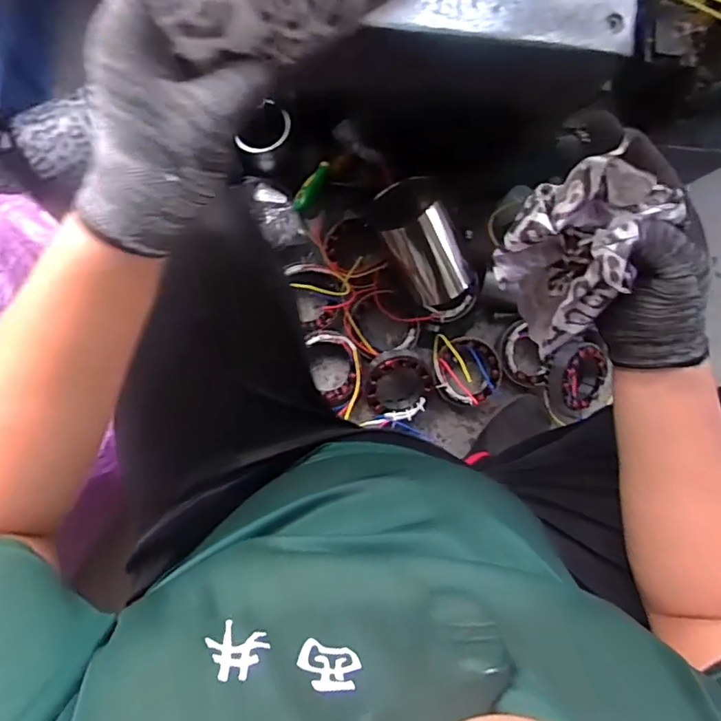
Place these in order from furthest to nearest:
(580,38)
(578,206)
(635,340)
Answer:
1. (580,38)
2. (635,340)
3. (578,206)

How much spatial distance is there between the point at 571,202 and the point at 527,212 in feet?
0.120

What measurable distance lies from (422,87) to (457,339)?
41.1cm

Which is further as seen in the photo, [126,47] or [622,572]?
[622,572]

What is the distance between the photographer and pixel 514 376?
3.016 feet

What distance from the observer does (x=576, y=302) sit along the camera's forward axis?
0.409 m

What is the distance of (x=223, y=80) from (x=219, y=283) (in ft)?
0.705

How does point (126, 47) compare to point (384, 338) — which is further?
point (384, 338)

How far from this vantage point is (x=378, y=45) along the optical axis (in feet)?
2.745

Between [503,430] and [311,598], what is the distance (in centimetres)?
65.8

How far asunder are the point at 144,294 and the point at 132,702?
218 mm

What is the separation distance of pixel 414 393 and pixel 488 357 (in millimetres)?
140

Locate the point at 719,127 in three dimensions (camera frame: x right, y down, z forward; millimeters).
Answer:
(482, -312, 724)

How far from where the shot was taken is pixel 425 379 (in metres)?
0.880

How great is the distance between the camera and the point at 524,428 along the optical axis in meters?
0.912

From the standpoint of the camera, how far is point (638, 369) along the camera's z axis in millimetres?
414

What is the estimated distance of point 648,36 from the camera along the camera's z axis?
24.74 inches

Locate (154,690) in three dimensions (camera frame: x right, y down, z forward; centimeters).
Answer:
(-8.4, 13.5, 22.1)

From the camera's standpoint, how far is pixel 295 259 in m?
0.864

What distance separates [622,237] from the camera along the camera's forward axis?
360 millimetres

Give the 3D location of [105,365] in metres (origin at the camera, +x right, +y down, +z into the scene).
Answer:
(-0.164, 0.003, 0.348)

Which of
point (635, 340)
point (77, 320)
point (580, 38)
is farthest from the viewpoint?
point (580, 38)
